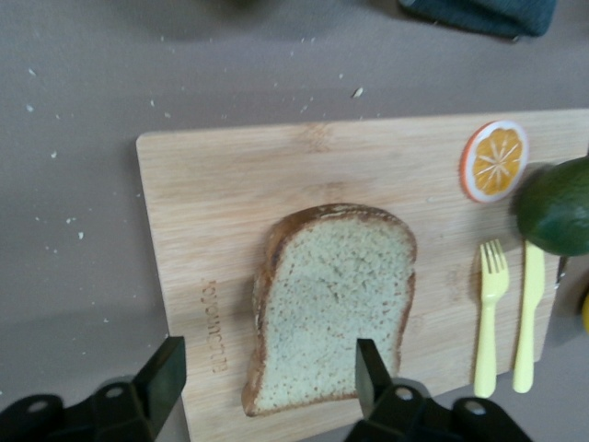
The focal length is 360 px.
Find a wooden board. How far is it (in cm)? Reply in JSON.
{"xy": [217, 186], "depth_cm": 19.9}
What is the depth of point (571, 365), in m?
0.39
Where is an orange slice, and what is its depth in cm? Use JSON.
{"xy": [495, 154], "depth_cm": 24.6}
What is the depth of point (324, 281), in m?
0.22
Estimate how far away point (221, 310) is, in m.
0.22
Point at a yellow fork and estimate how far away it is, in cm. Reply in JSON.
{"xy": [493, 262], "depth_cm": 27.2}
